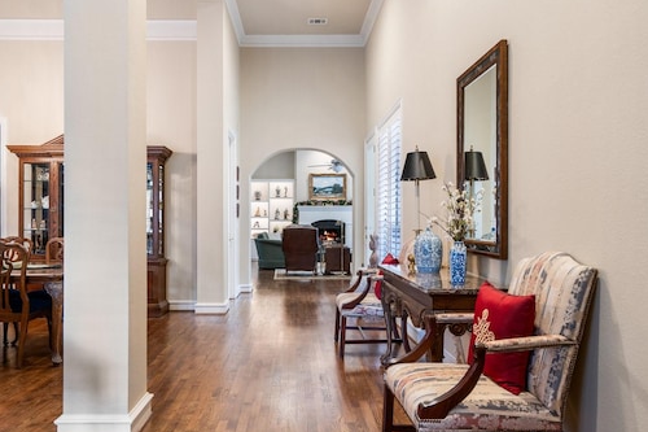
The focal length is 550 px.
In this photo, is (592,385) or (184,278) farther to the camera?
(184,278)

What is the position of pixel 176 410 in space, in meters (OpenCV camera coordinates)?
(-0.89, 1.18, 3.30)

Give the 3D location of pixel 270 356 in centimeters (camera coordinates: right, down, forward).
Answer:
(-46, 119, 465)

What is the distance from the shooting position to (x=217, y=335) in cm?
549

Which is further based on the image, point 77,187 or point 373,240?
point 373,240

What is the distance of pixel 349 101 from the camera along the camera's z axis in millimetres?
8684

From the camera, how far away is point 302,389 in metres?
3.74

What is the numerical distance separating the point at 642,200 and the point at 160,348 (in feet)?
13.7

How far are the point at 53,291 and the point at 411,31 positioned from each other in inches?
157

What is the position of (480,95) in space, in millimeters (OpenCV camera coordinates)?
(971, -752, 3445)

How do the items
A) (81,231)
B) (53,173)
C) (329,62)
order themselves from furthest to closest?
(329,62) > (53,173) > (81,231)

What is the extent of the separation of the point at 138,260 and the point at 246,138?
5810mm

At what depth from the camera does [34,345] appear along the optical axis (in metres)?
5.03

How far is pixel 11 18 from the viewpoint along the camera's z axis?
686 centimetres

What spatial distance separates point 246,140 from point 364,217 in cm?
224

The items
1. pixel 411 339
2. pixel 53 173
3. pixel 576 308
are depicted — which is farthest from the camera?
pixel 53 173

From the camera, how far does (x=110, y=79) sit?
9.34ft

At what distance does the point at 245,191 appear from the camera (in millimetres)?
8667

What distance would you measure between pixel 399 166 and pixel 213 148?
7.52 ft

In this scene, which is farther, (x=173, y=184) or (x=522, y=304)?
(x=173, y=184)

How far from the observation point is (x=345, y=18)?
7888mm

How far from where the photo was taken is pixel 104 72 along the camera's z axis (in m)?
2.85

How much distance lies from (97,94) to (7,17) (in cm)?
530
